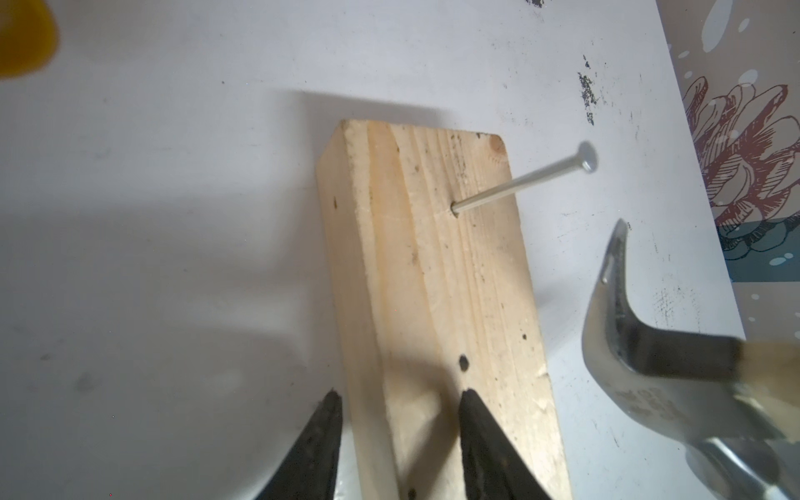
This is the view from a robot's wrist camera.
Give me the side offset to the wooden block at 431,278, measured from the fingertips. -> right 1.2 cm
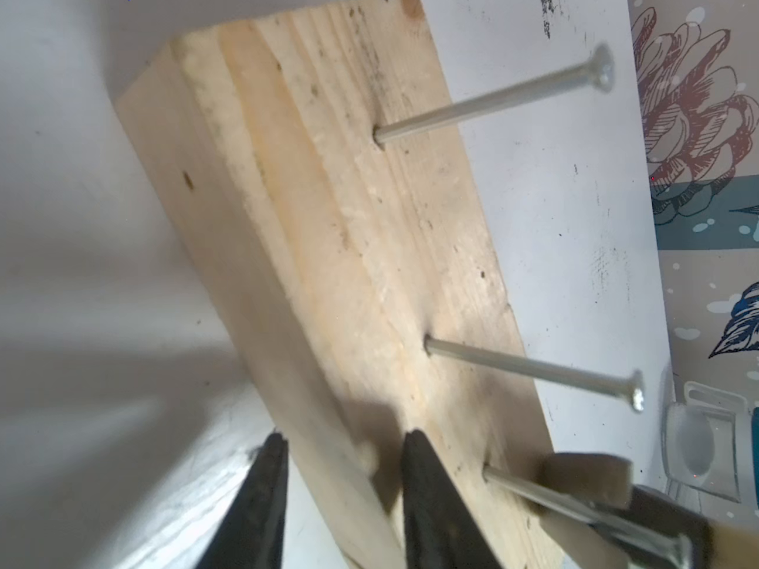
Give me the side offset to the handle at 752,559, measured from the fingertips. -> right 11.1 cm
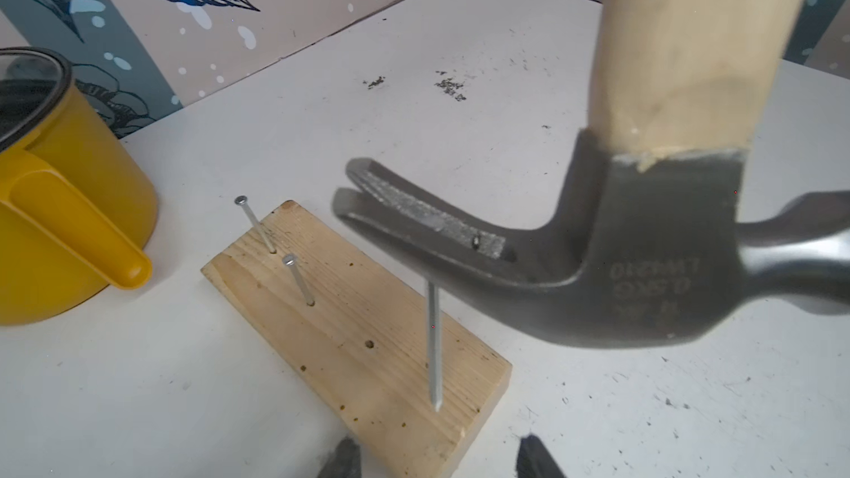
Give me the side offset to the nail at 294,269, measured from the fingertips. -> left 8.8 cm
